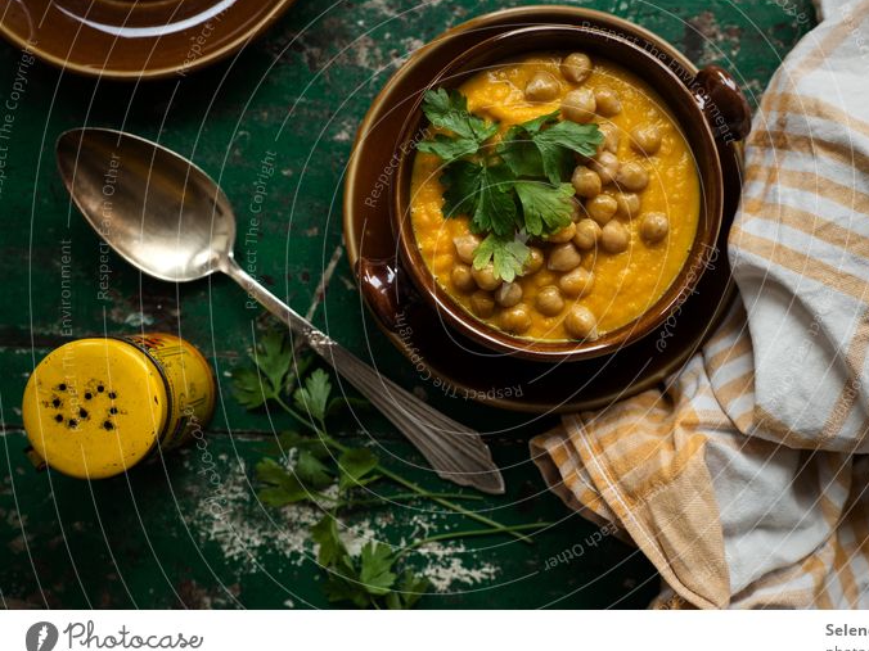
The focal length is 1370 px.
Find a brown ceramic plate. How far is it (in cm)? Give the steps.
Position in the image: (428, 322)
Opposite edges: (382, 91), (633, 392)
Apparent size = √((633 − 382)² + (392 − 91)²) = 392 px
Physical size ≈ 14.4 cm
Depth = focal length × physical size ÷ apparent size = 1370 × 14.4 ÷ 392 = 50.3 cm
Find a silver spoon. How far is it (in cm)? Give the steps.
Position in the image: (199, 248)
Opposite edges: (61, 136), (500, 487)
Apparent size = √((500 − 61)² + (487 − 136)²) = 562 px
Physical size ≈ 21.6 cm
Depth = focal length × physical size ÷ apparent size = 1370 × 21.6 ÷ 562 = 52.7 cm
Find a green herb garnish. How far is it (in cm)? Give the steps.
Position in the image: (341, 482)
Opposite edges: (251, 353), (426, 590)
Apparent size = √((426 − 251)² + (590 − 353)²) = 295 px
Physical size ≈ 11.4 cm
Depth = focal length × physical size ÷ apparent size = 1370 × 11.4 ÷ 295 = 52.9 cm
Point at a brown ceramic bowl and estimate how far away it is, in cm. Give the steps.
Position in the image: (690, 120)
Opposite edges: (441, 315), (714, 68)
Apparent size = √((714 − 441)² + (315 − 68)²) = 368 px
Physical size ≈ 12.8 cm
Depth = focal length × physical size ÷ apparent size = 1370 × 12.8 ÷ 368 = 47.7 cm
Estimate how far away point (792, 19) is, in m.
0.530
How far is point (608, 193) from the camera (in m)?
0.481
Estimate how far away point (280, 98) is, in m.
0.535
